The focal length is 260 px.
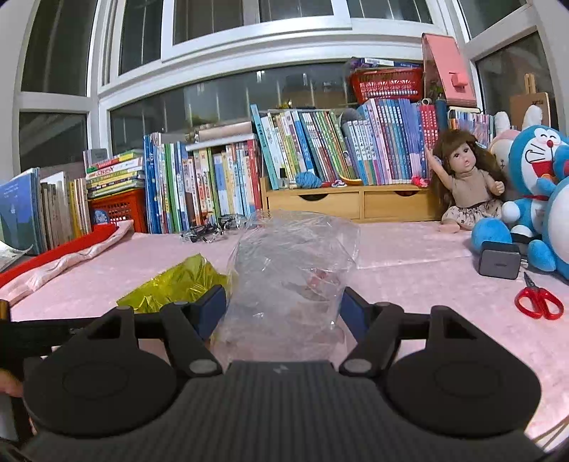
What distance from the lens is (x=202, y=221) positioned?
0.763 meters

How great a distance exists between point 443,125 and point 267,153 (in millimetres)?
502

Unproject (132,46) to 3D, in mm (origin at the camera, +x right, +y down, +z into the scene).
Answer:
(-686, -829, 865)

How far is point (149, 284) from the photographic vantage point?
11.80 inches

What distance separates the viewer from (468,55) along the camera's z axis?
59.4 cm

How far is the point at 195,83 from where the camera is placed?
0.896 metres

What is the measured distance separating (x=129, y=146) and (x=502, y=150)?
1365 millimetres

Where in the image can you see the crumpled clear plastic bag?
[292,270]

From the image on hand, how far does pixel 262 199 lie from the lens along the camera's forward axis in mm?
702

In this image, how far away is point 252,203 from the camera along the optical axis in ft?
2.357

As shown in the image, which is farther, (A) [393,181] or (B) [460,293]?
(A) [393,181]

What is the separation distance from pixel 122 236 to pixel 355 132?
69.3cm

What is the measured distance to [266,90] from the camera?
901 millimetres

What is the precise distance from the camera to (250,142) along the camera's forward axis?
2.231 ft

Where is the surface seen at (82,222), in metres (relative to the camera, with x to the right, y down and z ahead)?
(-0.639, -0.013, 0.676)

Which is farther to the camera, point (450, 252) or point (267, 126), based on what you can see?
point (267, 126)

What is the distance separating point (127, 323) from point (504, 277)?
0.427 m

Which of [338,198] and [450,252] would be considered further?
[338,198]
